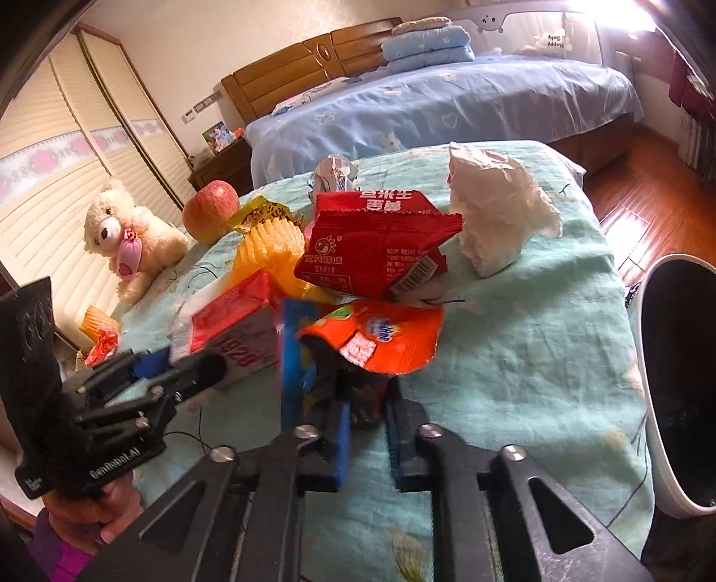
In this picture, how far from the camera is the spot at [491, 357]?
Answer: 0.120 meters
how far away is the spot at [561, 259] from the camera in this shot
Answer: 0.125 meters
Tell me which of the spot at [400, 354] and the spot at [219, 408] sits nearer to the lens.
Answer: the spot at [400, 354]
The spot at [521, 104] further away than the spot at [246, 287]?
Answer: yes
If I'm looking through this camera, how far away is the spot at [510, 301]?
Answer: 0.128 meters
